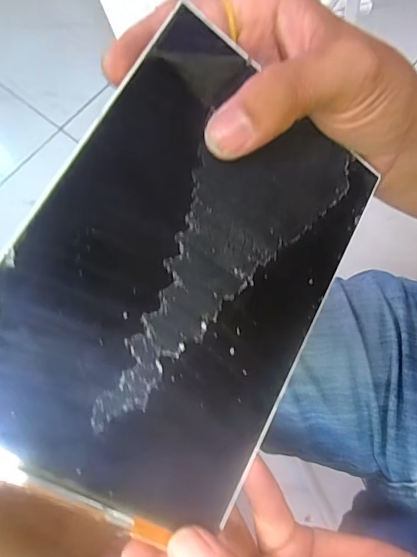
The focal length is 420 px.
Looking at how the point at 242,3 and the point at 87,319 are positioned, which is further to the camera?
the point at 242,3

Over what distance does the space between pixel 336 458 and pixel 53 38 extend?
1.231 meters

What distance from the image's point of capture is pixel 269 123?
0.160 metres

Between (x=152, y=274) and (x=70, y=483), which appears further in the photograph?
(x=152, y=274)

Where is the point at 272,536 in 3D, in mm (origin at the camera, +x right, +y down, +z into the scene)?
(27, 108, 165)

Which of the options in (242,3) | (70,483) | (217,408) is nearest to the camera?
(70,483)

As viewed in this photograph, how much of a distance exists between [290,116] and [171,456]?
131 millimetres

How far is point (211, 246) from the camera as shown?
6.50 inches

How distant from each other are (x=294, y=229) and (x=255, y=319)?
1.71 inches

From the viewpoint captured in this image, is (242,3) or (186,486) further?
(242,3)

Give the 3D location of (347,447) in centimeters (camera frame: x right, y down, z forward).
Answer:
(13.0, 15.8, 37.6)

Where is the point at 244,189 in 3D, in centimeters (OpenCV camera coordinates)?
(1.5, -3.5, 17.5)

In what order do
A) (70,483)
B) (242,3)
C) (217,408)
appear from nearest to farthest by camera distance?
(70,483) < (217,408) < (242,3)

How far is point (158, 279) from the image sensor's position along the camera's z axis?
6.11 inches

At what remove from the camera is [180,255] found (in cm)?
16.0

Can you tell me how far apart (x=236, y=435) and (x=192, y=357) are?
0.114ft

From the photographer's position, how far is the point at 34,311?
0.451ft

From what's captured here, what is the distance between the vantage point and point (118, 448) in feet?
0.458

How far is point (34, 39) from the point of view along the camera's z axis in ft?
3.818

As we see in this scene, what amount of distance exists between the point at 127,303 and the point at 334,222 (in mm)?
100

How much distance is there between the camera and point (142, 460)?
142 mm

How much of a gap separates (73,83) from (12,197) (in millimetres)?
361

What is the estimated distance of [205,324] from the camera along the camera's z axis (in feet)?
0.520
